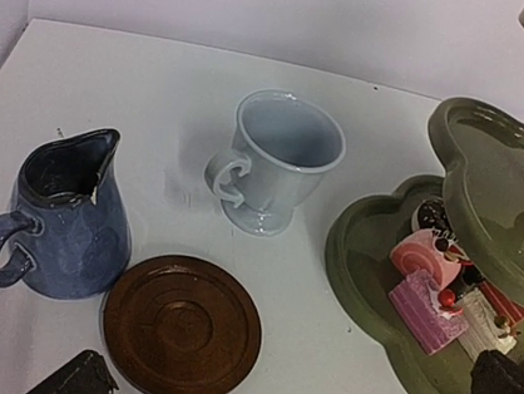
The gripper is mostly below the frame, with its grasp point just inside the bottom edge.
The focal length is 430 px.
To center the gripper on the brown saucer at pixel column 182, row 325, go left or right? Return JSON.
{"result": "left"}
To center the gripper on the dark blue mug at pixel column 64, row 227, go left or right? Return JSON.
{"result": "left"}
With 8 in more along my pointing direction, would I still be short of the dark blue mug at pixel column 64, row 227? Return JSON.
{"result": false}
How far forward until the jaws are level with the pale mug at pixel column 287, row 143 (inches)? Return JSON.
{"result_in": 10.6}
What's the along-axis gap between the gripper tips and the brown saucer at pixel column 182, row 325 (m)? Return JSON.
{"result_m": 0.135}
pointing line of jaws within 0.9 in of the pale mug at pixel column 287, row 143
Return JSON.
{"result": false}
